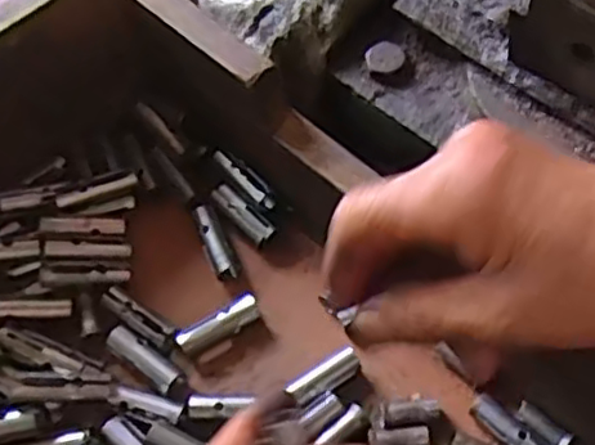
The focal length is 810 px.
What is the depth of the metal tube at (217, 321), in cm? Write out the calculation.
Edge pixels: (178, 347), (257, 301)
True size ≈ 4.0 cm
Size in the image = sqrt((257 - 178)^2 + (347 - 301)^2) = 91 px
Depth = focal length * true size / size in the image = 810 * 4.0 / 91 = 35.6 cm
